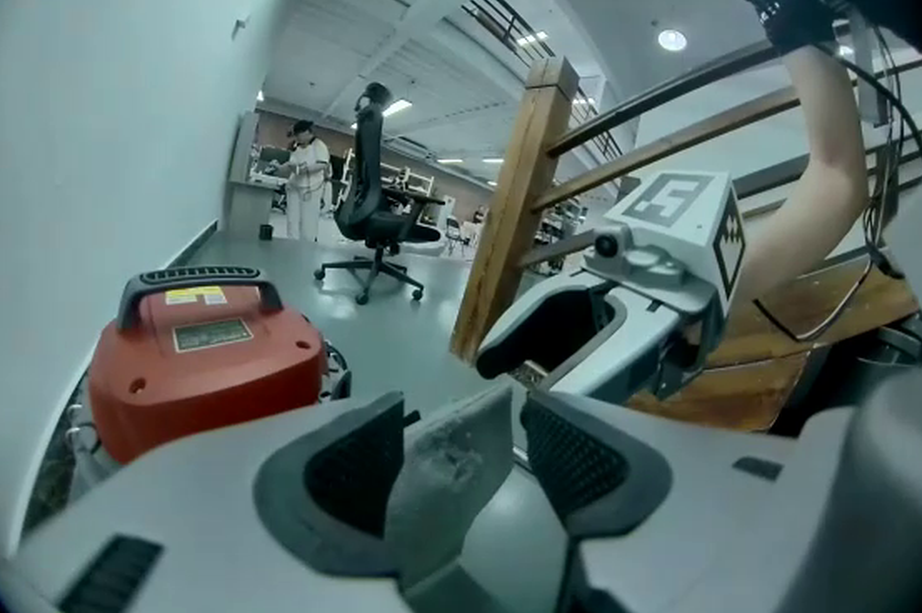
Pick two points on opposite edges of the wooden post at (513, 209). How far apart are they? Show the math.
Physical size ≈ 18.8 cm
Opposite edges: (492, 203), (540, 217)
Size in pixels = √((540 − 492)² + (217 − 203)²) = 50 px
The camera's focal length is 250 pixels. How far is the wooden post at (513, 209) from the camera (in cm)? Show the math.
Depth = focal length × physical size / size in pixels = 250 × 18.8 / 50 = 94.0 cm
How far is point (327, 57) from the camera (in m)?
2.862
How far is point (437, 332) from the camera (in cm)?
122.8
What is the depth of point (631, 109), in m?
0.632
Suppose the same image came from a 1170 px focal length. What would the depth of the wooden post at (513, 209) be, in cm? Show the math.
Depth = focal length × physical size / size in pixels = 1170 × 18.8 / 50 = 439.9 cm
